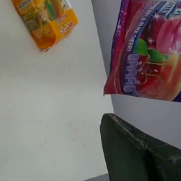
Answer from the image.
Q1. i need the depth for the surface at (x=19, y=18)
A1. 0.65 metres

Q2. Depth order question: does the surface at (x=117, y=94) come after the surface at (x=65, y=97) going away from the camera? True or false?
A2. true

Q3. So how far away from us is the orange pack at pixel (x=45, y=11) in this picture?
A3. 0.64 metres

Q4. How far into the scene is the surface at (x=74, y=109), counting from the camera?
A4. 0.74 metres

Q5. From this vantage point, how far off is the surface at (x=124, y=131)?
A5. 0.12 metres

